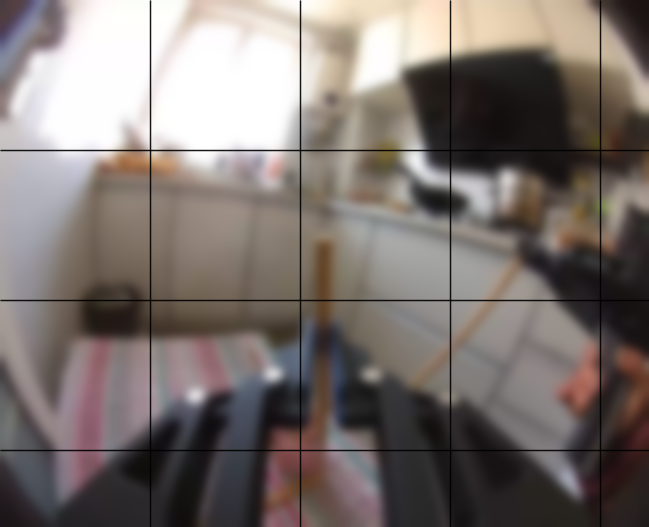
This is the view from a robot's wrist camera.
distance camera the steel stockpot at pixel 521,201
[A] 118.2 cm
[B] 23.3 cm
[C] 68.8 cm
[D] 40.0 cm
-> C
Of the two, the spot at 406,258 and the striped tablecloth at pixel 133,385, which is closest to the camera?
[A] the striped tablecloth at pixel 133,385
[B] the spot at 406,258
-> A
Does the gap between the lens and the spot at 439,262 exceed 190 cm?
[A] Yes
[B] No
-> B
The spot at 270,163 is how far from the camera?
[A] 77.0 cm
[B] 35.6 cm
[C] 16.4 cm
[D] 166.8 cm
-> D
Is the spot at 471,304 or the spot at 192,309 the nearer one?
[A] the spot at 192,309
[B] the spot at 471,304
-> B
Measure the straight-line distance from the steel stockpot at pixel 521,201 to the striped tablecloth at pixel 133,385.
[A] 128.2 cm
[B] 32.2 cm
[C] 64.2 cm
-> A
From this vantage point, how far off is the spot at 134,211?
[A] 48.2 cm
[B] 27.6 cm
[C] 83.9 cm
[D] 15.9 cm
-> C
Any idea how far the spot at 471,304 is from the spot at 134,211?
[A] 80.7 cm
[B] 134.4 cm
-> B
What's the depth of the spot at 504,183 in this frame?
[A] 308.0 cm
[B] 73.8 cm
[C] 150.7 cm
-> B
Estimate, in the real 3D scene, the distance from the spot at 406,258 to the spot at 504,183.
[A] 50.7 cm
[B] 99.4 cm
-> A
